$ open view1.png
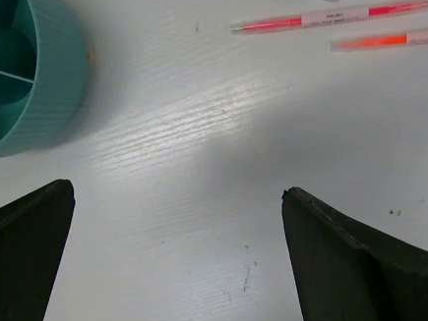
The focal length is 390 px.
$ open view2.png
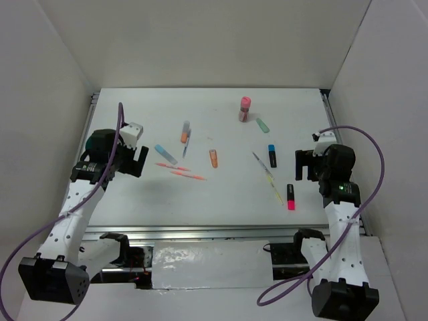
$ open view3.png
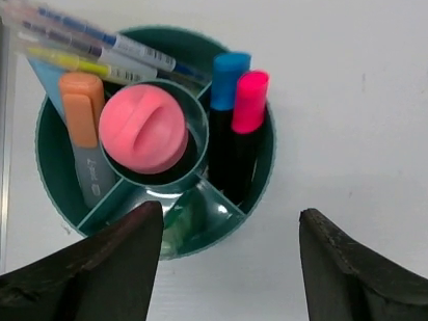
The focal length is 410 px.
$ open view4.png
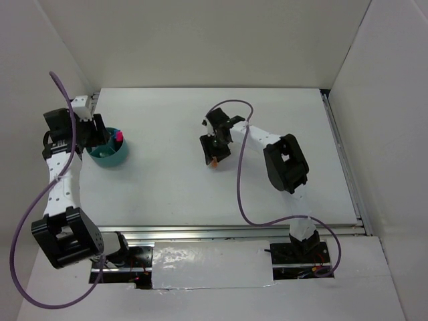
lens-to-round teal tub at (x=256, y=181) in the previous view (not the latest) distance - 282 mm
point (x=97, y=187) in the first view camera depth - 331 mm
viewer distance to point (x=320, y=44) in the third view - 367 mm
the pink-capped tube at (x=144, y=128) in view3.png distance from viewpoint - 193 mm
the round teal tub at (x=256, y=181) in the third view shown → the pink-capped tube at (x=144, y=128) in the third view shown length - 113 mm
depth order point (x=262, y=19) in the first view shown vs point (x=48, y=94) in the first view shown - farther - Point (x=262, y=19) in the first view shown
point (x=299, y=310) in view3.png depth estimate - 340 mm
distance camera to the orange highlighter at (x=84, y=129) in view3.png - 237 mm
